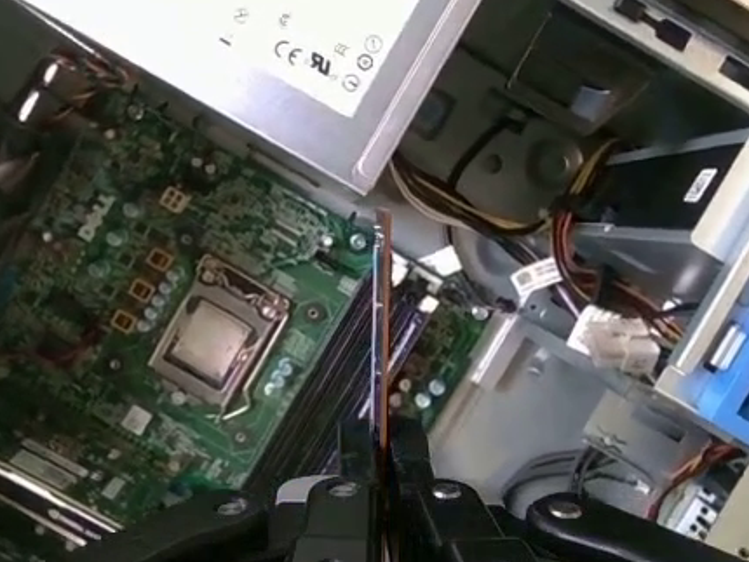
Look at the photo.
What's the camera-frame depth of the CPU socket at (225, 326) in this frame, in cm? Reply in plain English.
The CPU socket at (225, 326) lies at roughly 35.1 cm from the camera.
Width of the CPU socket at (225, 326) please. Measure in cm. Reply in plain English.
The estimated width of the CPU socket at (225, 326) is 5.0 cm.
